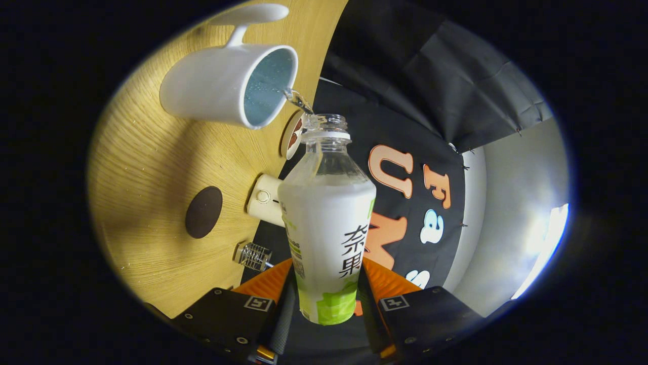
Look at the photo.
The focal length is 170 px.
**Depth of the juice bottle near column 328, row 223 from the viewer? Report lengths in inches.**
3.2 in

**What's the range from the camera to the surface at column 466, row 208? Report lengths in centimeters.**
94.4 cm

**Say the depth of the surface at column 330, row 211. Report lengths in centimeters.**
7.8 cm

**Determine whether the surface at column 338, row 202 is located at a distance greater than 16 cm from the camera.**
no

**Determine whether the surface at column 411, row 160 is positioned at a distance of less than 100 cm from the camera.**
yes

